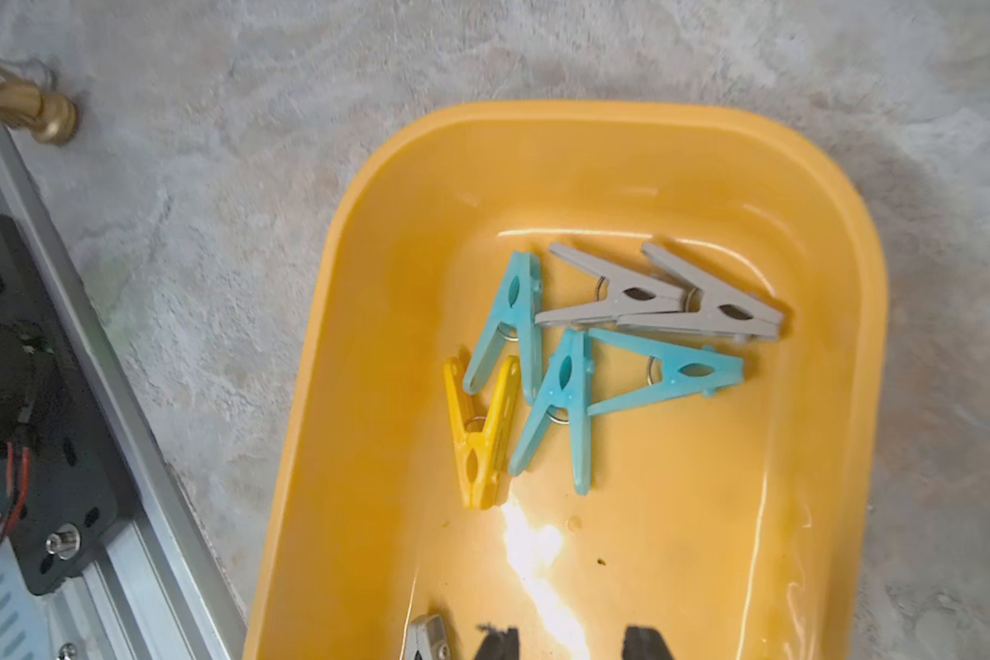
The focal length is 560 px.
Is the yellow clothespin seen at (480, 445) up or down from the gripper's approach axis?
down
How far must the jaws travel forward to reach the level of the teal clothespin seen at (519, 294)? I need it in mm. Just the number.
136
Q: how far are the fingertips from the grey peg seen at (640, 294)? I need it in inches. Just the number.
5.2
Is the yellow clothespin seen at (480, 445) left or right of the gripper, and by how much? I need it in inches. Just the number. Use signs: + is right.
-1.4
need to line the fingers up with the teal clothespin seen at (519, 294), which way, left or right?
left
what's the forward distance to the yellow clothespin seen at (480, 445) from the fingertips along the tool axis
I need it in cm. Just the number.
11.0
